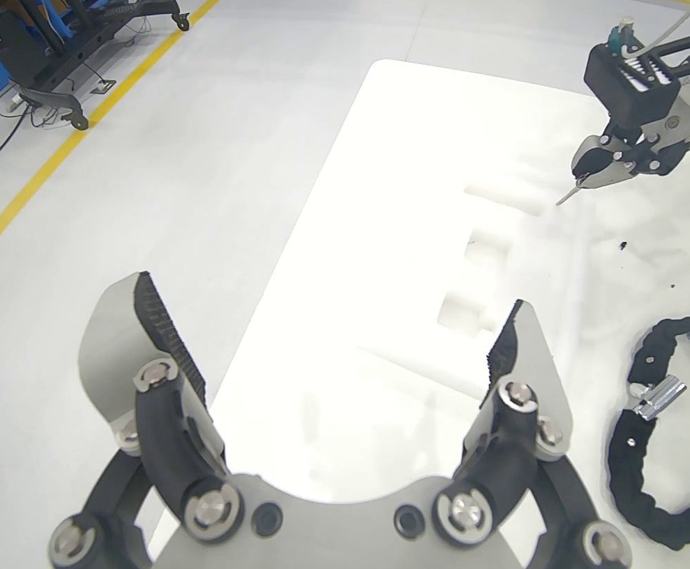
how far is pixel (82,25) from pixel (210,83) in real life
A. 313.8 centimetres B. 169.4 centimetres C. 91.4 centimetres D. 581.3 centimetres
C. 91.4 centimetres
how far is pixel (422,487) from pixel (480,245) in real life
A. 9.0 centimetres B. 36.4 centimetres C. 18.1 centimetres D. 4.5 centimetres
B. 36.4 centimetres
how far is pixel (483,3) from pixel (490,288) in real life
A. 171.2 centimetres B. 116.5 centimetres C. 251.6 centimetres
C. 251.6 centimetres
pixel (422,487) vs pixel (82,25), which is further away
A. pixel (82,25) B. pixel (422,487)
A. pixel (82,25)
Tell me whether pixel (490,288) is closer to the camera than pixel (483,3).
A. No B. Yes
B. Yes
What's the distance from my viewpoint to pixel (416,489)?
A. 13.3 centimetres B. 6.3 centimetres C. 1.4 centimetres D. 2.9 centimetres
B. 6.3 centimetres
